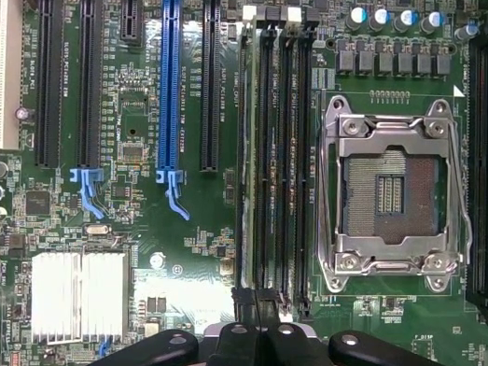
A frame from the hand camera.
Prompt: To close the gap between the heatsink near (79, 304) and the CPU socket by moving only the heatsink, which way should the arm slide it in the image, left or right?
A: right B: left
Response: A

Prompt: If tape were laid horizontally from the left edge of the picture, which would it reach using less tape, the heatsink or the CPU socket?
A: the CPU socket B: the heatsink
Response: B

